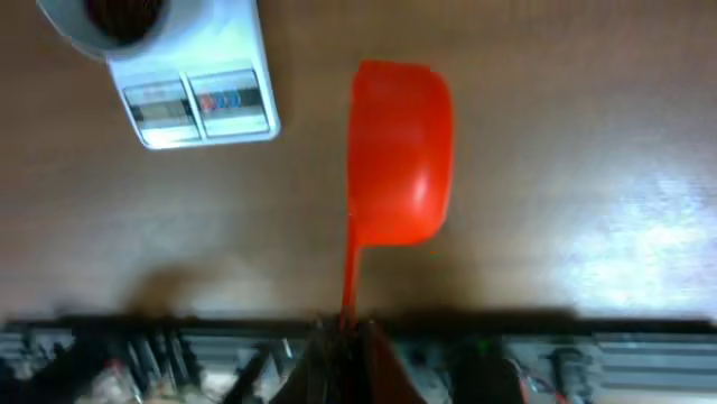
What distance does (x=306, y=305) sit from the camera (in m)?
0.415

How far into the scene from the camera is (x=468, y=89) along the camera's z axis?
296 mm

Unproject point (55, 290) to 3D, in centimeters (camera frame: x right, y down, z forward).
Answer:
(-42.3, 12.5, 50.7)

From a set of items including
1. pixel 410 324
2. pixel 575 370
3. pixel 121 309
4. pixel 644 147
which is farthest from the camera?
pixel 121 309

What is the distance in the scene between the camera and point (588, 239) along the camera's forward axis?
12.48 inches

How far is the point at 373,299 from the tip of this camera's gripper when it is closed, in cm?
30.4

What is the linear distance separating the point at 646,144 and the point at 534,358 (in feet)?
0.676

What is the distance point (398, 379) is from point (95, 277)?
1.811 feet

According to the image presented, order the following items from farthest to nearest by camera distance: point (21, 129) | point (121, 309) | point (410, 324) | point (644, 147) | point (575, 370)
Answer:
1. point (121, 309)
2. point (21, 129)
3. point (410, 324)
4. point (575, 370)
5. point (644, 147)

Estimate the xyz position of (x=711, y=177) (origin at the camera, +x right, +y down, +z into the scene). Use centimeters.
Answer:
(27.6, -1.8, 27.9)

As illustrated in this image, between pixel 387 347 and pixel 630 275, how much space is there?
34.3 centimetres

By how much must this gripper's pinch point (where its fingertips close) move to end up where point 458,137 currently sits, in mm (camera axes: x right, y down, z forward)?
(89, -89, 217)

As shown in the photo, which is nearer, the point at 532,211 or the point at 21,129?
the point at 532,211

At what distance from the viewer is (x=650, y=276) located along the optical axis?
316mm

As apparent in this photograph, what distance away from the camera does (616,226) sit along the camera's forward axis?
30.8 cm

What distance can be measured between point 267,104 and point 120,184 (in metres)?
0.224

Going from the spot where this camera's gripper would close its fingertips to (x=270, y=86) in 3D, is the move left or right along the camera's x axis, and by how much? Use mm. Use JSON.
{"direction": "left", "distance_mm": 74}

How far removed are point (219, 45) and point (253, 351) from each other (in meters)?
0.334

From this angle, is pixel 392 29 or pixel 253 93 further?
pixel 253 93

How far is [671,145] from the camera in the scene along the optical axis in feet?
0.912

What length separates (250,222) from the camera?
39.2 centimetres

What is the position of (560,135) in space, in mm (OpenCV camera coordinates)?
(166, -54, 293)

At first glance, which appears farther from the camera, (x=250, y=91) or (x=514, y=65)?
(x=250, y=91)

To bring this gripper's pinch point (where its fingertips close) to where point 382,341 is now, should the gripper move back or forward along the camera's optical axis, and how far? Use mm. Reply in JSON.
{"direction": "back", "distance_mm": 18}

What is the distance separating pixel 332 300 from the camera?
0.403 meters

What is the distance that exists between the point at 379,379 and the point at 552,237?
31.4 centimetres

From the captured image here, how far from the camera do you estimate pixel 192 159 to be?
1.250ft
